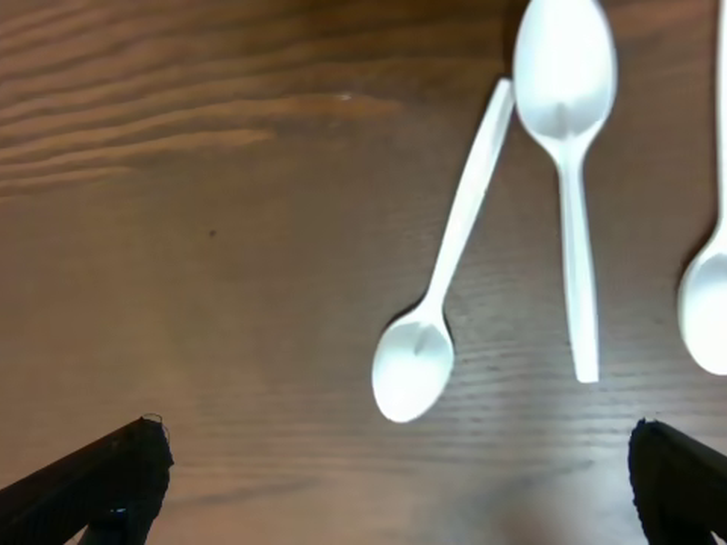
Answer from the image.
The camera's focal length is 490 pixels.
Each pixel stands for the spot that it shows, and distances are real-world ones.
distance from point column 439, row 441 to point column 582, row 247 is roughly 119mm
The picture puts point column 439, row 441 at a depth of 249mm.
From point column 461, row 347 to point column 224, row 429 it is 142mm.
Measured point to point, point column 488, row 341 and point column 658, row 264 are 81mm apart.
Seen from the camera, of point column 658, row 264 and point column 224, row 429 the further one is point column 224, row 429.
Point column 600, row 241 has a depth from the camera of 206mm.
The camera sees point column 582, row 247 at a depth of 207mm.
